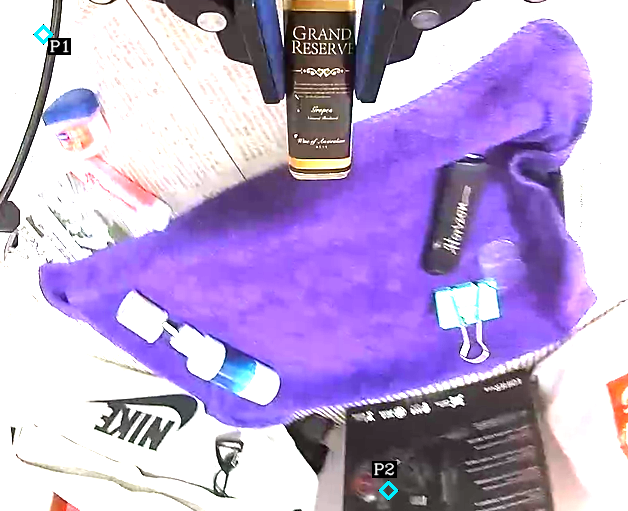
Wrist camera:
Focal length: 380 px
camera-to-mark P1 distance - 13 centimetres
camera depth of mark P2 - 33 centimetres
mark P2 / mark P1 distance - 46 centimetres
